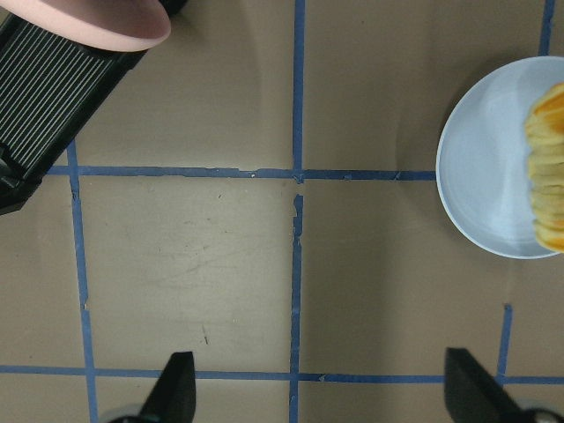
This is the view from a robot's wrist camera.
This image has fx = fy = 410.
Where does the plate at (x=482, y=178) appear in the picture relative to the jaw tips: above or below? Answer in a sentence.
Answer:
In the picture, the plate at (x=482, y=178) is above the jaw tips.
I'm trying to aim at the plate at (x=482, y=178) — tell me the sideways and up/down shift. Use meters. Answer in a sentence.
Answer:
Correction is 0.191 m right and 0.063 m up.
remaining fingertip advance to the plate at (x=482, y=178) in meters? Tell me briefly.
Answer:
0.275 m along the approach axis.
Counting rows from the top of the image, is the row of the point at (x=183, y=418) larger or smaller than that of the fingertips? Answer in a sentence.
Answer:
The row number is larger for the point at (x=183, y=418).
